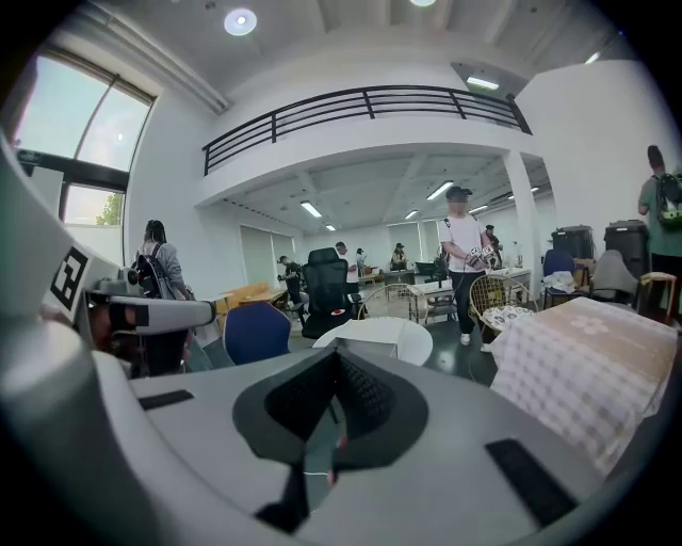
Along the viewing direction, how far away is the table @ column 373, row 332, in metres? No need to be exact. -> Approximately 0.57 m
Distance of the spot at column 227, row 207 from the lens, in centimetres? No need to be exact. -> Approximately 299 cm
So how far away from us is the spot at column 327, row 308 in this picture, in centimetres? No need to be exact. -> Approximately 174 cm
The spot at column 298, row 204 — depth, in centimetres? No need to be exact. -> Approximately 395 cm
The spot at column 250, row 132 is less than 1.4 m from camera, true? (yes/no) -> No
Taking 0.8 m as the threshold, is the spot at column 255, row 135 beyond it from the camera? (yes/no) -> Yes
